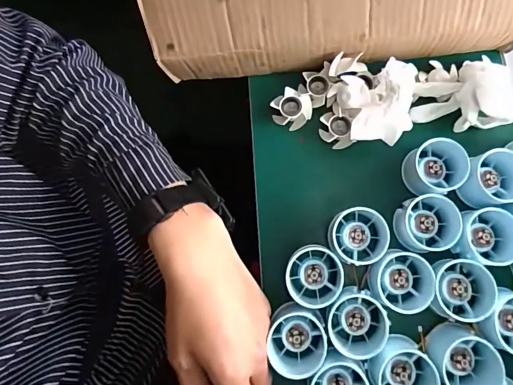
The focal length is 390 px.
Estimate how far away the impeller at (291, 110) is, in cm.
43.0
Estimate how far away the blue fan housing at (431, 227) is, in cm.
38.4
